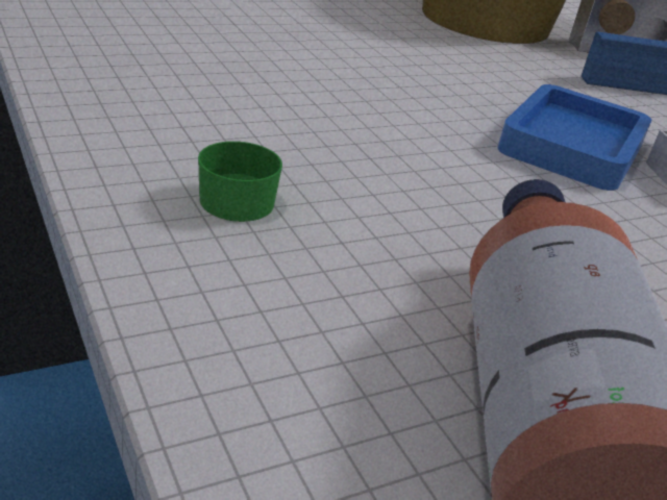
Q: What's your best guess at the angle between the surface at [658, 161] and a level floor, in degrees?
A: roughly 90°
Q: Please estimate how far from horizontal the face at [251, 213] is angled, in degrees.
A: roughly 85°
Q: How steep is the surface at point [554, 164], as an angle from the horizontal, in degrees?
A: roughly 90°
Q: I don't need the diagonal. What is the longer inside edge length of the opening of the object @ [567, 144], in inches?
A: roughly 3 inches
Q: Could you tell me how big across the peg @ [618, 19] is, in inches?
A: roughly 1 inch
